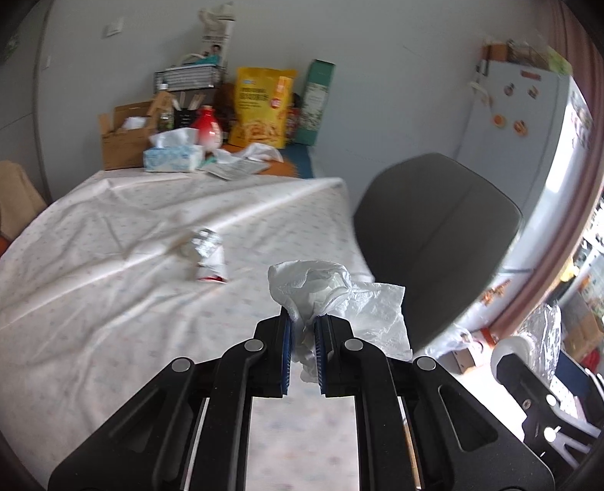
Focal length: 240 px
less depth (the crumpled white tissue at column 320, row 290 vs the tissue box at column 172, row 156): The crumpled white tissue
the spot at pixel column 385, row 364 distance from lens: 0.066 metres
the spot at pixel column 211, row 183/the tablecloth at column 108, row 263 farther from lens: The spot at pixel column 211, row 183
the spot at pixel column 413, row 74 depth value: 0.746 metres
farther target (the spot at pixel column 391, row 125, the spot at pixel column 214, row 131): The spot at pixel column 391, row 125
